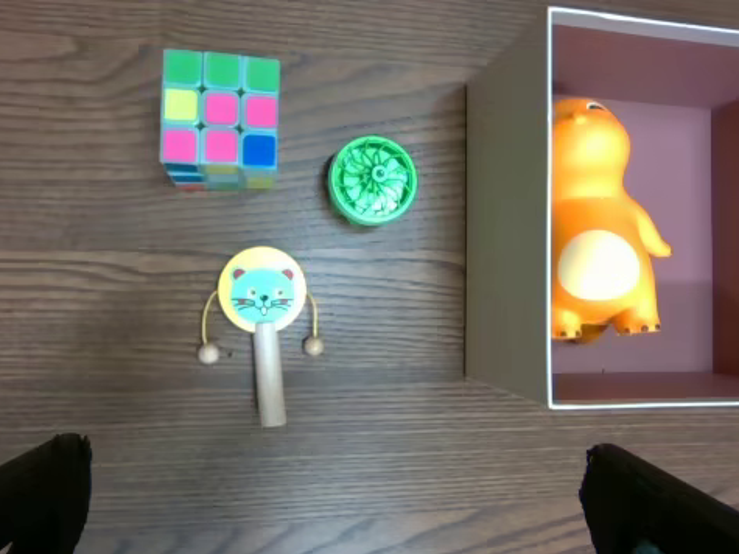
### Suppose a coordinate system puts the orange toy at (605, 234) at a higher x than the colourful puzzle cube at (218, 154). Toward which image side, left or right, does x increase?
Right.

### Along the image's horizontal, which way should someone push the colourful puzzle cube at (218, 154) to move it toward the green round toy at (374, 171), right or left?
Right.

### If the image's left-right axis were reversed, which side of the green round toy at (374, 171) would the orange toy at (605, 234) be on: right or left?
Left.

